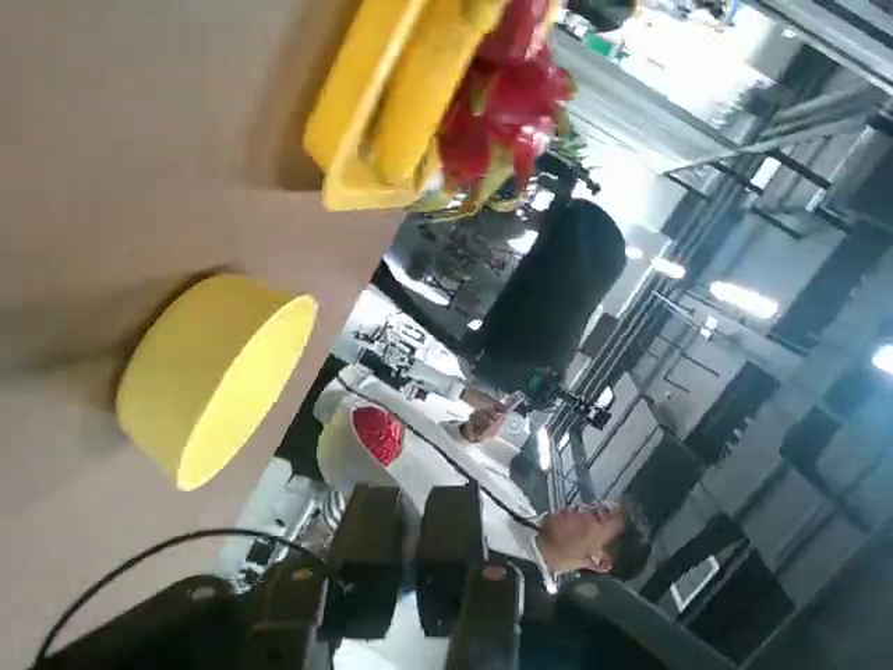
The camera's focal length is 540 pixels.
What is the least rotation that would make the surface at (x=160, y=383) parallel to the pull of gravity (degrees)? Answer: around 14°
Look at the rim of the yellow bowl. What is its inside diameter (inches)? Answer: around 4.4 inches
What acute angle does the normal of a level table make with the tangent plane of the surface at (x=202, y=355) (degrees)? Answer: around 16°
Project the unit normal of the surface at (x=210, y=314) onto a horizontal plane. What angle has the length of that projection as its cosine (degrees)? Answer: around 15°
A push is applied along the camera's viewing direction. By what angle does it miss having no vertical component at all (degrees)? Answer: around 1°
